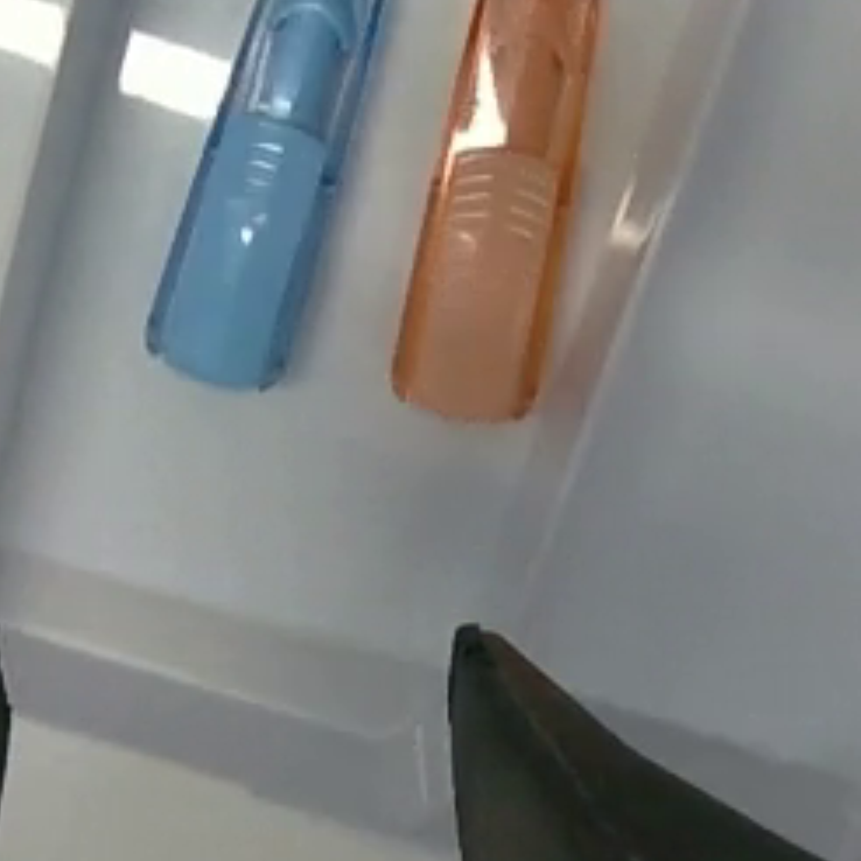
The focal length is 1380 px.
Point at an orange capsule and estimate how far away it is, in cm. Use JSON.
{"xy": [491, 250], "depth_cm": 24.4}
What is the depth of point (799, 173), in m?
0.250
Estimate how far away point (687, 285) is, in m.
0.257
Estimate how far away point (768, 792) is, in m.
0.284
